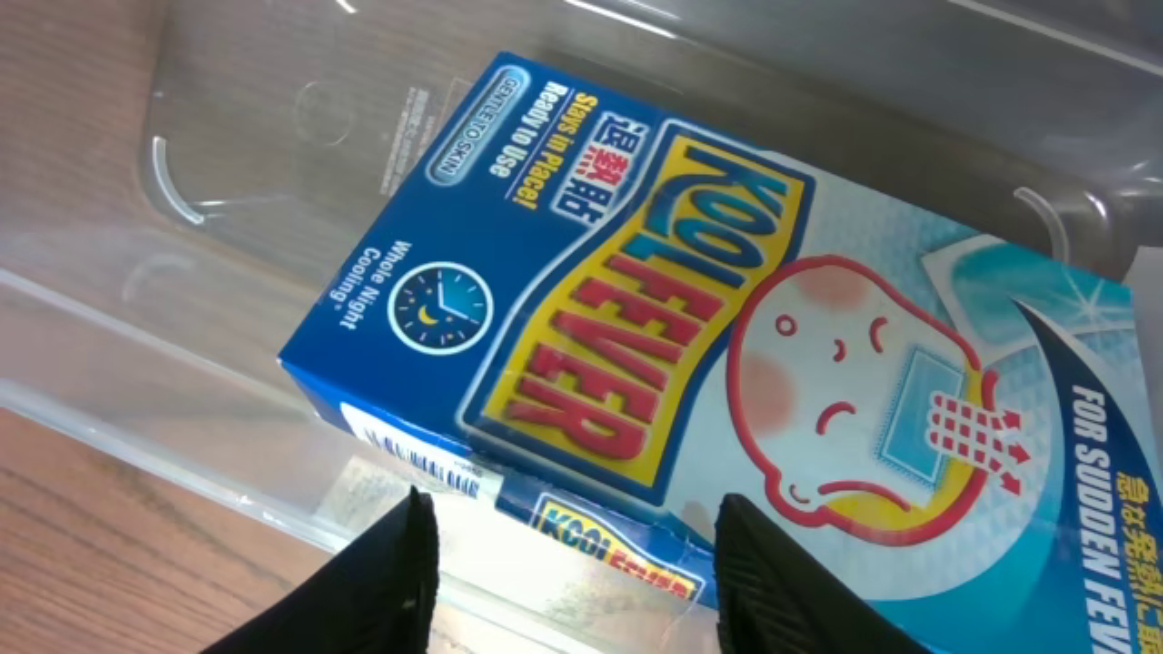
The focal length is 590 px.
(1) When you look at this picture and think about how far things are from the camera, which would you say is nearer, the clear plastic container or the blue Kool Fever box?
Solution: blue Kool Fever box
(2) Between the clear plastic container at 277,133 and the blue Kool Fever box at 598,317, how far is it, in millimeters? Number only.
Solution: 133
